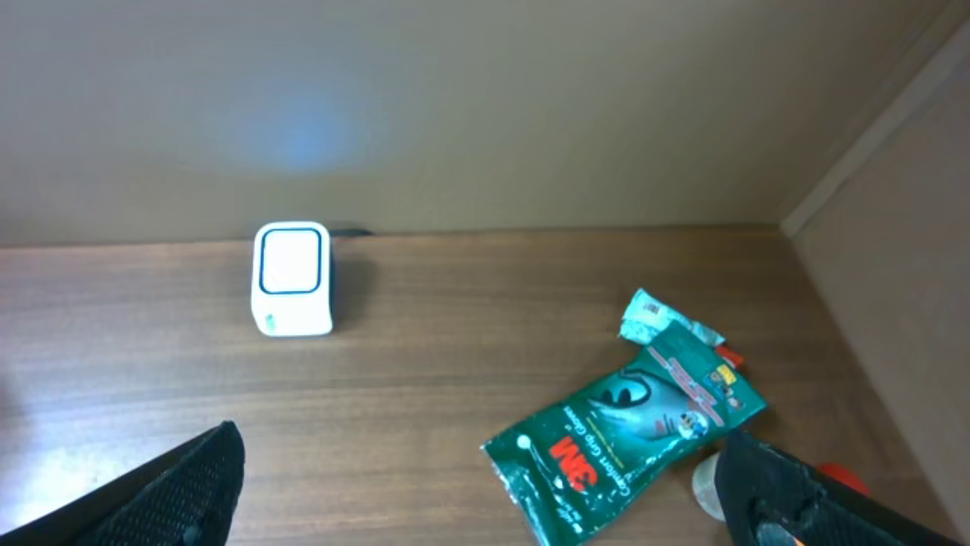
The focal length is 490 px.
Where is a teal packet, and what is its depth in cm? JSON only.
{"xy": [587, 452], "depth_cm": 53.8}
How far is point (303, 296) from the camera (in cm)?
57.9
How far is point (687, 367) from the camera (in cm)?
57.4
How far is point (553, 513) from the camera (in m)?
0.513
